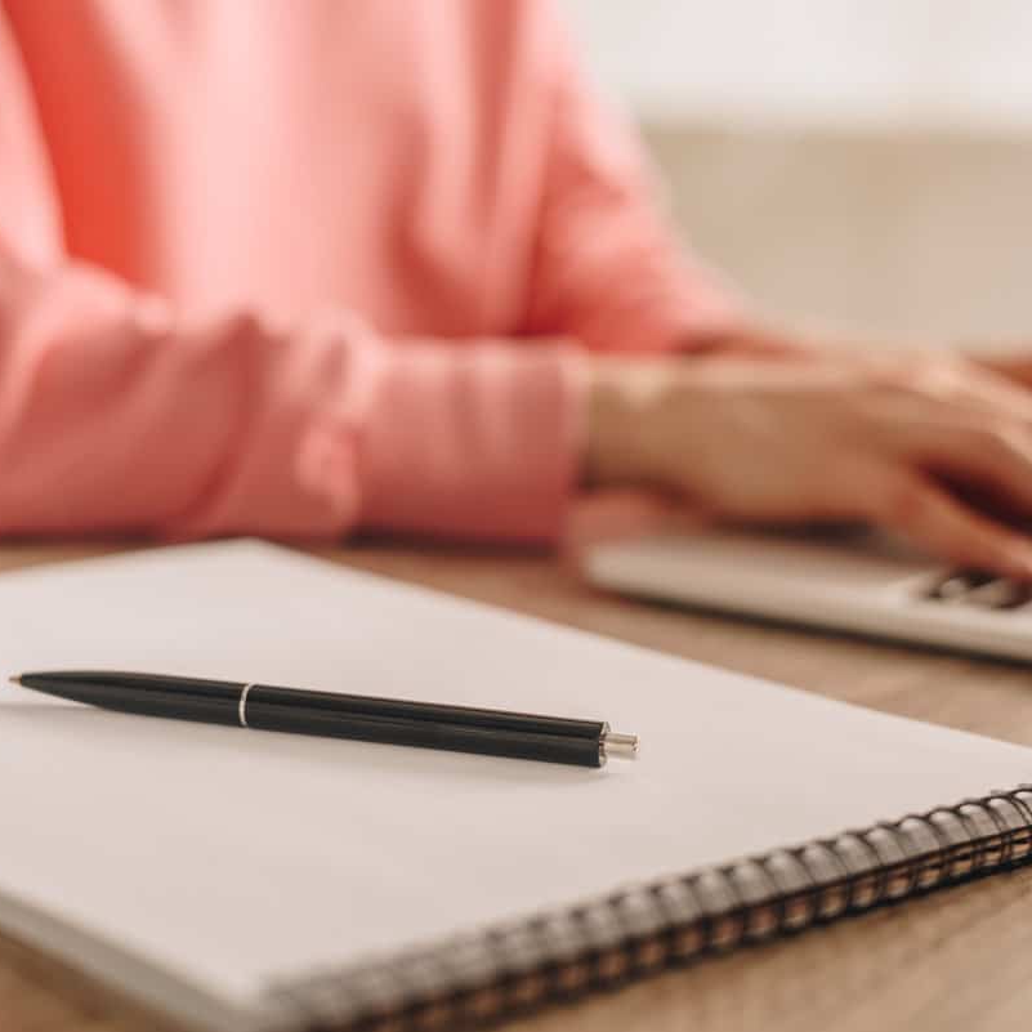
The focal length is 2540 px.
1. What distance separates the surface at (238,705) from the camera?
Roughly 553 mm.
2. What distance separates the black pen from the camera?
Roughly 547 mm.
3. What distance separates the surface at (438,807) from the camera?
Roughly 521 mm.
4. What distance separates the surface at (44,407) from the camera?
Roughly 781 mm.
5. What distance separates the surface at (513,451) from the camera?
Roughly 792 mm.
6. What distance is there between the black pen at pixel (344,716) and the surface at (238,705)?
Roughly 24 mm.
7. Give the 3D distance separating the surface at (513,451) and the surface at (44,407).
Roughly 145 mm.
